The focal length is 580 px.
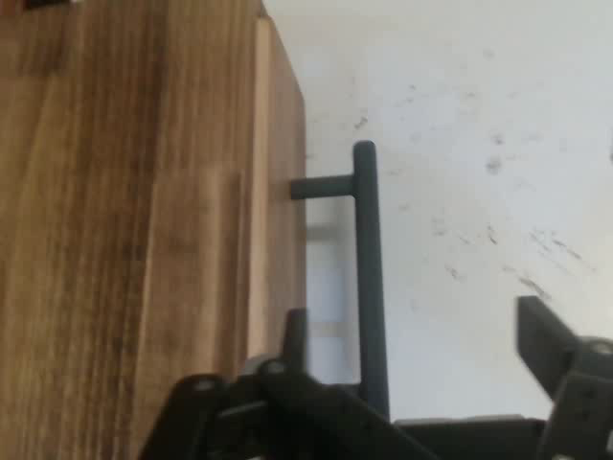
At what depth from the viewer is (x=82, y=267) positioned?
11.75 inches

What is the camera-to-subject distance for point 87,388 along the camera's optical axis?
27.8cm

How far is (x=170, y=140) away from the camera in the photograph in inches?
12.21

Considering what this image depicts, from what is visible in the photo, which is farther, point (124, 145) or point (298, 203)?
point (298, 203)

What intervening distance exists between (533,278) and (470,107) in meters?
0.134

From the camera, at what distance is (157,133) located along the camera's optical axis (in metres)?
0.313

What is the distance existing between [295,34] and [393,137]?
12.6 centimetres

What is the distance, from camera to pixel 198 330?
10.84 inches

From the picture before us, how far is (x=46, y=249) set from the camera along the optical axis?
1.006 feet

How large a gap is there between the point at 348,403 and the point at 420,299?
0.288 metres

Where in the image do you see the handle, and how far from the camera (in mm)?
[367, 269], 340 mm

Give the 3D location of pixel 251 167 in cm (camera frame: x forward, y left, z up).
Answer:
(30.4, 2.9, 3.3)

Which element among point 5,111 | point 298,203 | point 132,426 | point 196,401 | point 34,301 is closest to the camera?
point 196,401

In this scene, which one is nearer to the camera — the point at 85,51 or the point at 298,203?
the point at 85,51

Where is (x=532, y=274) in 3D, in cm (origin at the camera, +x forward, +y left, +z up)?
(38.1, -14.7, -3.0)

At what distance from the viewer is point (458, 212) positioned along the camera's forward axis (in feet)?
1.327

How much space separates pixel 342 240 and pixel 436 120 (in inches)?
4.50

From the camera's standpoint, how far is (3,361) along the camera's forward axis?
29.2 centimetres
